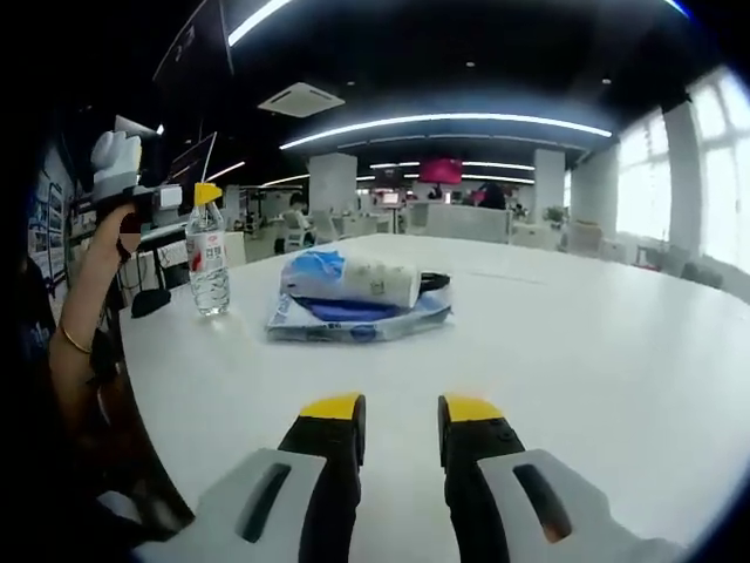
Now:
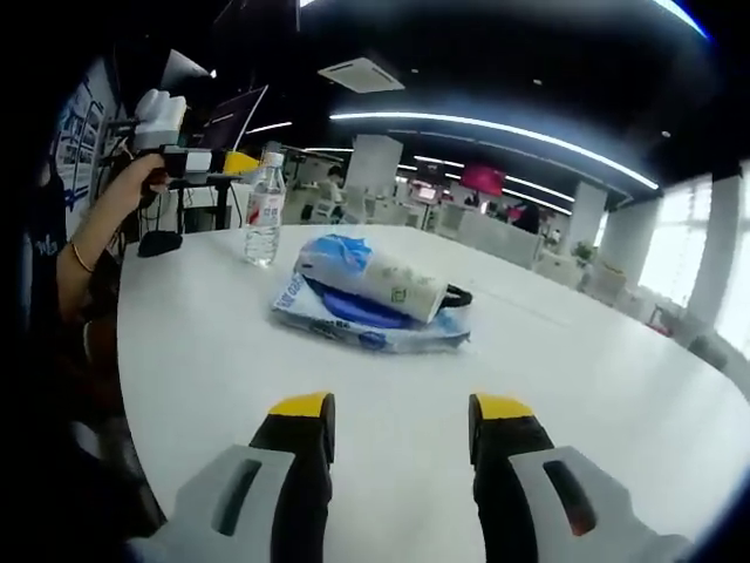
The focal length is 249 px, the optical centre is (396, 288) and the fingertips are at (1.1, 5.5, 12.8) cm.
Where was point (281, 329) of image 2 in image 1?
[280, 344]
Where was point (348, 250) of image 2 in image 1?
[325, 262]
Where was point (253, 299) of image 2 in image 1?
[247, 326]
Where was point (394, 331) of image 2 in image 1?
[382, 321]
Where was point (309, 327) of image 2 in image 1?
[305, 337]
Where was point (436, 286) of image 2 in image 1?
[410, 272]
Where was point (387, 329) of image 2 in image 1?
[375, 320]
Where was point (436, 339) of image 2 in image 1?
[421, 319]
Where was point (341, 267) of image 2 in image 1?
[322, 279]
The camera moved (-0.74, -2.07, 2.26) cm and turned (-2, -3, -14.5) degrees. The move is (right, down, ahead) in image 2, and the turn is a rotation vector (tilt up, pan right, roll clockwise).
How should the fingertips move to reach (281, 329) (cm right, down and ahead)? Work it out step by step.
Same point in image 1: (280, 344)
Lens distortion: small
Without the rotation = (280, 344) rotated by (2, 3, 14.5) degrees = (287, 306)
Parallax in y = 306 − 329 = -23 px
Pixels from centre = 306 − 288 = 18 px
Depth = (focal length × move down − pixels from centre × move ahead) / parallax = (249 × (-2.07) − 18 × 2.26) / (-23) = (-515.43 − 40.68) / (-23) = -556.11 / (-23) = 24.2 cm
Right of the camera ≈ -12.2 cm
Down from the camera ≈ 4.4 cm
Offset = (right, down, depth) − fingertips = (-12.2, 4.4, 24.2) − (1.1, 5.5, 12.8) = (-13.3, -1.1, 11.4) cm
Between the fingers? no
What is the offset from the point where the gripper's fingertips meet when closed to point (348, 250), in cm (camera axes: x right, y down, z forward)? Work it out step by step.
Same point in image 1: (325, 262)
Lens distortion: too large to triangulate
Estimated depth ≈ 30.7 cm
Right of the camera ≈ -6.1 cm
Down from the camera ≈ -4.7 cm
Offset = (right, down, depth) − fingertips = (-6.1, -4.7, 30.7) − (1.1, 5.5, 12.8) = (-7.2, -10.2, 17.9) cm
Between the fingers? no
